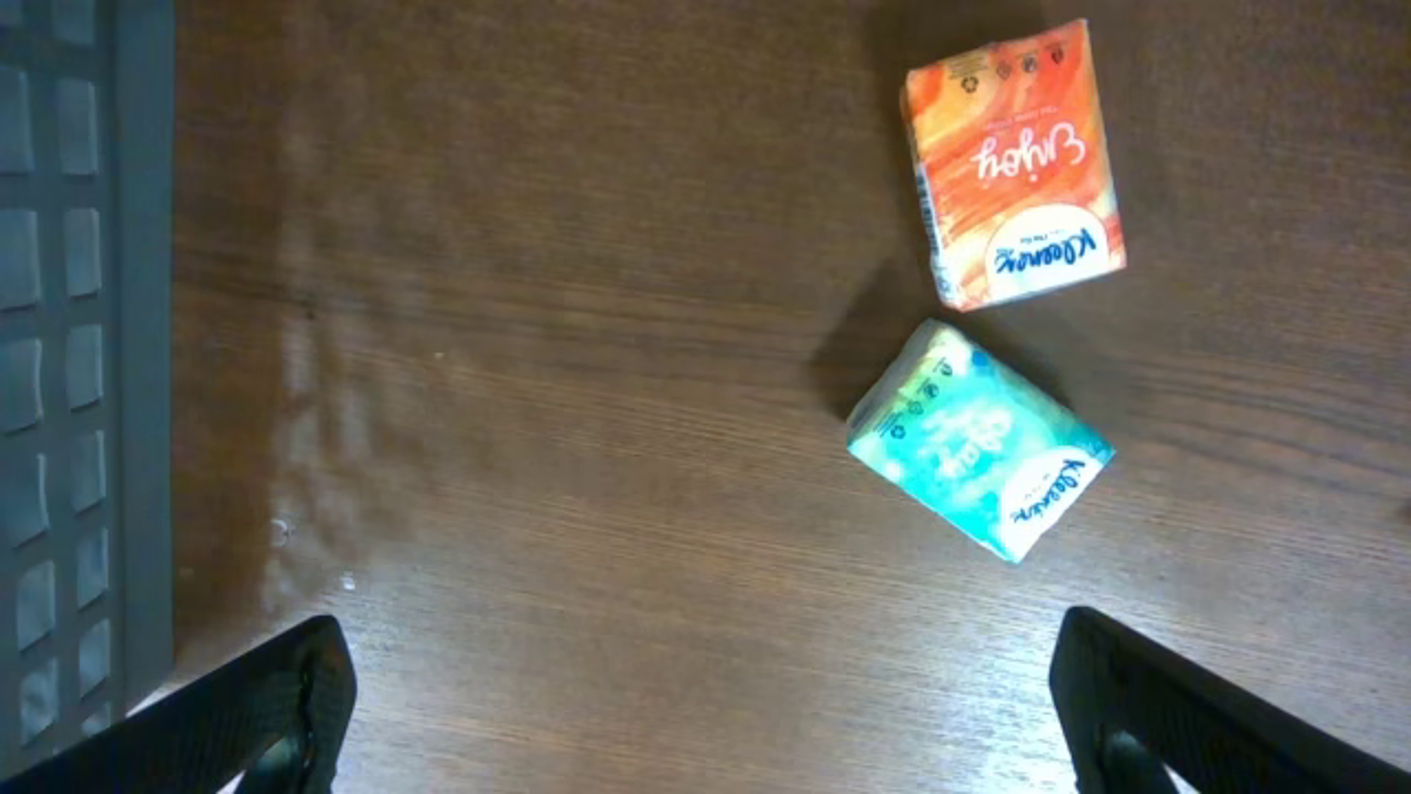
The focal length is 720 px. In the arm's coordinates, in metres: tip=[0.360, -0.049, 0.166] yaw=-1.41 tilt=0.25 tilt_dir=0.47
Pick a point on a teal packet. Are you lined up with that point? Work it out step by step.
Teal packet: pixel (957, 431)
Where the gripper would land: (743, 386)
Offset right in the image ≈ 0.072 m
Offset up in the image ≈ -0.008 m
Image right, in the arm's axes = (cos(yaw), sin(yaw)) = (cos(-1.41), sin(-1.41)) = (0.160, -0.987)
Image up, in the arm's axes = (-sin(yaw), cos(yaw)) = (0.987, 0.160)
Move = offset right * image right + offset up * image up = 0.072 * (0.160, -0.987) + (-0.008) * (0.987, 0.160) = (0.004, -0.072) m
Goal = tip + move = (0.360, -0.049) + (0.004, -0.072) = (0.364, -0.121) m
Distance to move = sqrt(0.004^2 + (-0.072)^2) = 0.072 m
Lined up (within 0.02 m)? 0.072 >= 0.02, so no
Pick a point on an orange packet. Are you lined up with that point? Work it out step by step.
Orange packet: pixel (1002, 111)
Where the gripper would land: (743, 386)
Offset right in the image ≈ 0.076 m
Offset up in the image ≈ 0.091 m
Image right, in the arm's axes = (cos(yaw), sin(yaw)) = (cos(-1.41), sin(-1.41)) = (0.160, -0.987)
Image up, in the arm's axes = (-sin(yaw), cos(yaw)) = (0.987, 0.160)
Move = offset right * image right + offset up * image up = 0.076 * (0.160, -0.987) + 0.091 * (0.987, 0.160) = (0.102, -0.060) m
Goal = tip + move = (0.360, -0.049) + (0.102, -0.060) = (0.462, -0.109) m
Distance to move = sqrt(0.102^2 + (-0.060)^2) = 0.118 m
Lined up (within 0.02 m)? 0.118 >= 0.02, so no
